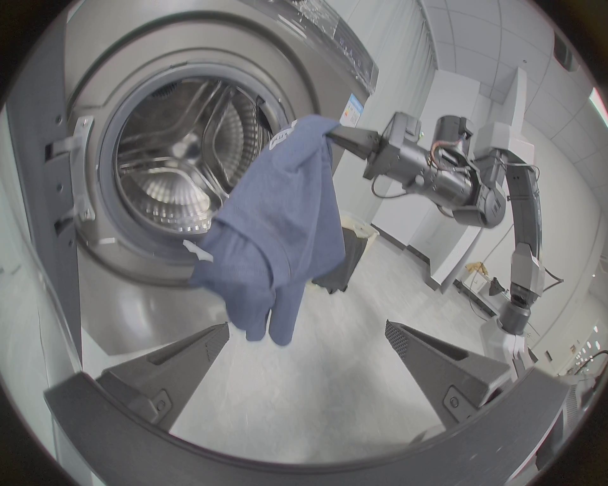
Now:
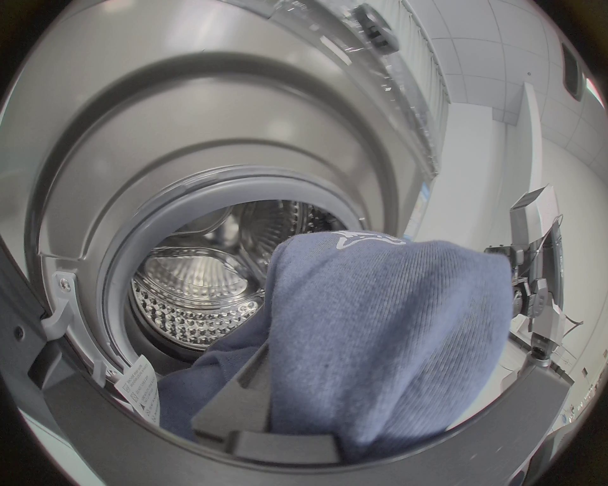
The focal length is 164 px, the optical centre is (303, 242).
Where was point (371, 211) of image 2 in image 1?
[292, 101]
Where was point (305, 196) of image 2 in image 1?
[232, 77]
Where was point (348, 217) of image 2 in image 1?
[267, 97]
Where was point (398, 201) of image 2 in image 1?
[320, 100]
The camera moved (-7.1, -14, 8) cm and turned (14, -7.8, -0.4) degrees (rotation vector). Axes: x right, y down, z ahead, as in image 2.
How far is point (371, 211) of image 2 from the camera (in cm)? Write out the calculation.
In image 1: (292, 101)
Lens distortion: too large to triangulate
Depth by eye ≈ 20.1 cm
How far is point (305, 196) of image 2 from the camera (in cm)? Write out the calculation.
In image 1: (232, 77)
Lens distortion: too large to triangulate
Depth by eye ≈ 12.8 cm
